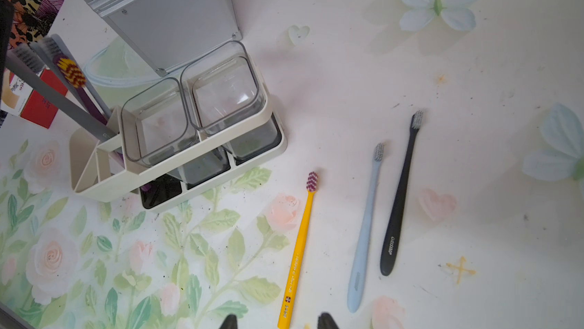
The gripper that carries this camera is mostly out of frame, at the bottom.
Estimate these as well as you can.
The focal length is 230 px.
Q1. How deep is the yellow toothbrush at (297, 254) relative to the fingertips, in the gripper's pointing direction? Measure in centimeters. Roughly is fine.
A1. 16 cm

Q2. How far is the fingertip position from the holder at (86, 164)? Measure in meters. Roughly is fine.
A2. 0.27 m

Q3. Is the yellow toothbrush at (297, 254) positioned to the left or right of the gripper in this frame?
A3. right

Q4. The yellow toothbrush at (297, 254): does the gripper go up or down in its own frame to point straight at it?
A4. down

